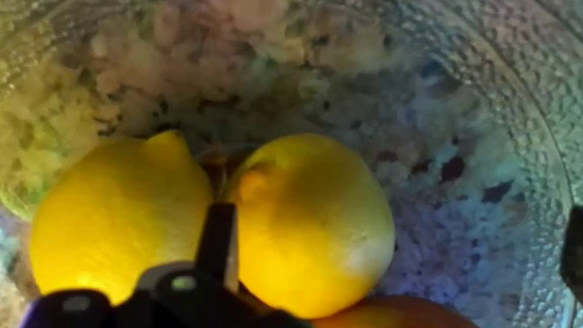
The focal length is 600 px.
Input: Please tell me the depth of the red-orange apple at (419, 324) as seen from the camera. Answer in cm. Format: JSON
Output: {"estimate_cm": 18.6}
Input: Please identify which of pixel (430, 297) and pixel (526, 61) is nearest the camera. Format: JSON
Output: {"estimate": "pixel (526, 61)"}
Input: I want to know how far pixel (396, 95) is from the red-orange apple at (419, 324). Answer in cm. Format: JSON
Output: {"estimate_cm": 8.2}
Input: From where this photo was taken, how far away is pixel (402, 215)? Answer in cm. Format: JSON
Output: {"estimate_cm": 23.9}
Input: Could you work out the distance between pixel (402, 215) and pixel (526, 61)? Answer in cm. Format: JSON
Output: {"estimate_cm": 8.6}
